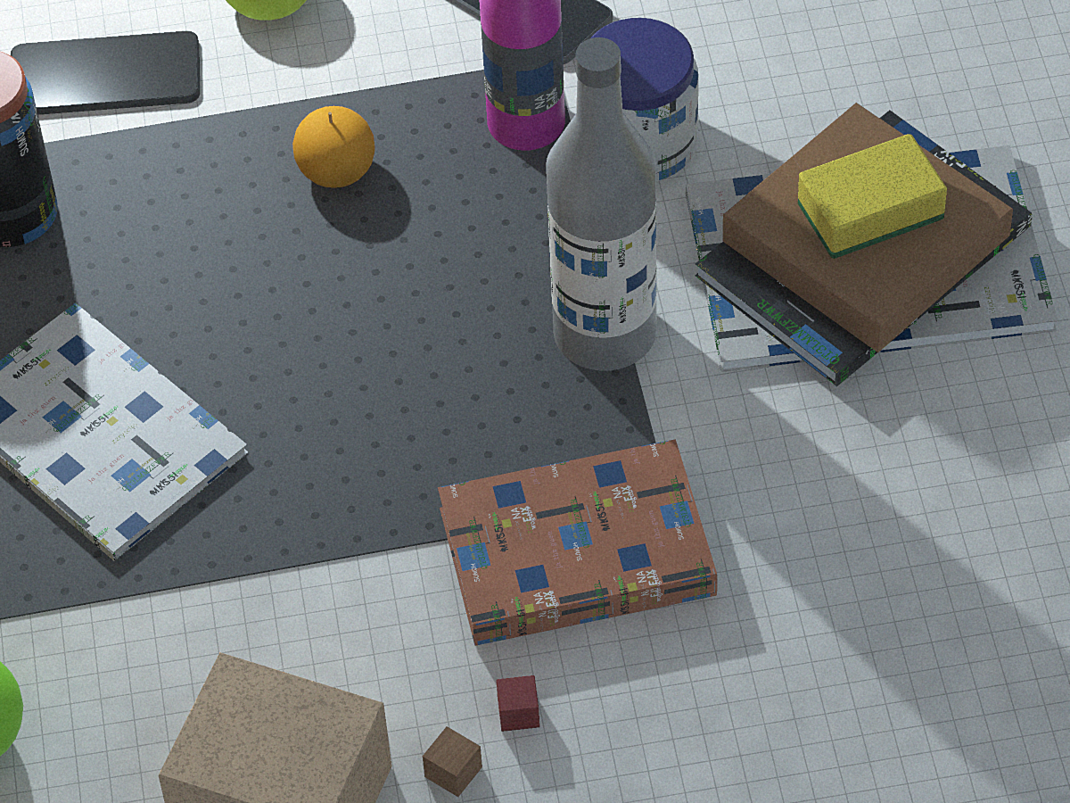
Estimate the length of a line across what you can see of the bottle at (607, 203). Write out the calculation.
Actual span ≈ 7.5 cm
Edges: (547, 206), (655, 202)
Span in the image = √((655 − 547)² + (206 − 202)²) = 108 px
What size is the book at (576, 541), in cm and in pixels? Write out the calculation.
Actual span ≈ 17.3 cm
Edges: (454, 567), (698, 516)
Span in the image = √((698 − 454)² + (567 − 516)²) = 249 px
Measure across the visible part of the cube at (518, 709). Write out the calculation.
Actual span ≈ 3.6 cm
Edges: (515, 677), (521, 729)
Span in the image = √((521 − 515)² + (729 − 677)²) = 52 px
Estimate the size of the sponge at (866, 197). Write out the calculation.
Actual span ≈ 9.9 cm
Edges: (807, 219), (936, 172)
Span in the image = √((936 − 807)² + (219 − 172)²) = 137 px
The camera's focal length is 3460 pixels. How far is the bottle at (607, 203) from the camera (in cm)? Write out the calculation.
Distance = focal length × actual span / span in the image = 3460 × 7.5 / 108 = 240.3 cm
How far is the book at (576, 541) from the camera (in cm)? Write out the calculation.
Distance = focal length × actual span / span in the image = 3460 × 17.3 / 249 = 240.4 cm
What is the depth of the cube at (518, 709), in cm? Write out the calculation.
Distance = focal length × actual span / span in the image = 3460 × 3.6 / 52 = 239.5 cm
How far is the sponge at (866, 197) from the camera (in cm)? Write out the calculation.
Distance = focal length × actual span / span in the image = 3460 × 9.9 / 137 = 250.0 cm
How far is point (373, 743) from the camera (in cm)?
226.9
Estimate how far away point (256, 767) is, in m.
2.24
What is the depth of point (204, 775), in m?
2.24
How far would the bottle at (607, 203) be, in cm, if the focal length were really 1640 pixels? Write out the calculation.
Distance = focal length × actual span / span in the image = 1640 × 7.5 / 108 = 113.9 cm
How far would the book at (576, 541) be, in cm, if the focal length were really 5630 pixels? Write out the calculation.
Distance = focal length × actual span / span in the image = 5630 × 17.3 / 249 = 391.2 cm
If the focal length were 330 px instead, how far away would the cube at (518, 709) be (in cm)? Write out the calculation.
Distance = focal length × actual span / span in the image = 330 × 3.6 / 52 = 22.8 cm
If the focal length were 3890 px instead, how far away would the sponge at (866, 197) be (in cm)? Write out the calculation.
Distance = focal length × actual span / span in the image = 3890 × 9.9 / 137 = 281.1 cm
